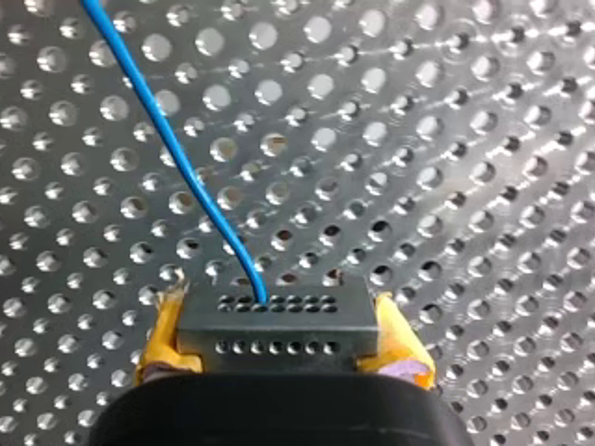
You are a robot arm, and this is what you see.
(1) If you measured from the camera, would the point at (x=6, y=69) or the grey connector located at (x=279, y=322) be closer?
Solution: grey connector located at (x=279, y=322)
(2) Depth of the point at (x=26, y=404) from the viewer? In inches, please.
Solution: 10.2
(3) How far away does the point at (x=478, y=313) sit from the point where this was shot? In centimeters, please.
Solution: 24.8
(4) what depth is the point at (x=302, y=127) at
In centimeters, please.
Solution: 21.9
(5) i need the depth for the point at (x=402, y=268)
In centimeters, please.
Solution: 23.9
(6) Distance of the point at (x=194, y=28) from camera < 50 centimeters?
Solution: yep
